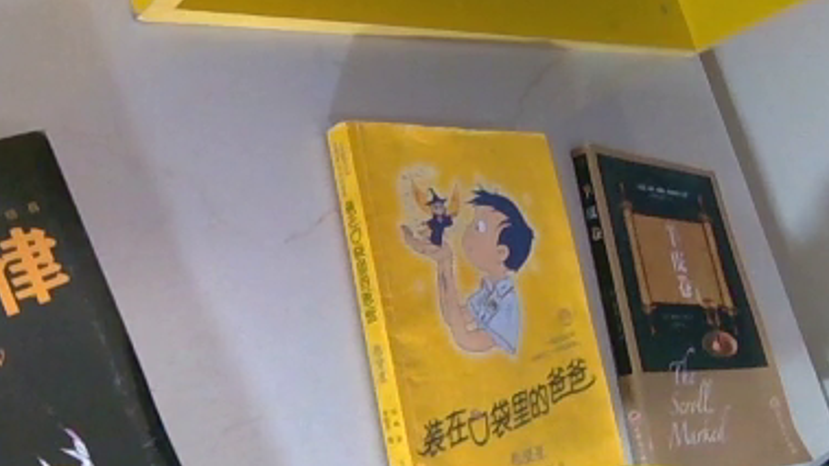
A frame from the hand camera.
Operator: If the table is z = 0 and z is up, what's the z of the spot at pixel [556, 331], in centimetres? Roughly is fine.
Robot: 2
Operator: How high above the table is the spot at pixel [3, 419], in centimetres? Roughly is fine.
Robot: 2
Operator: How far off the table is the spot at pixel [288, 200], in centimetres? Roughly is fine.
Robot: 0
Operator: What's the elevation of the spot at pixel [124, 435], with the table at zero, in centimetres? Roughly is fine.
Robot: 2
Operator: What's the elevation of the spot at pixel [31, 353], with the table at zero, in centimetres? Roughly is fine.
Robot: 2
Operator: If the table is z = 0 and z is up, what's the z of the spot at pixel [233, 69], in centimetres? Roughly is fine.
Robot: 0
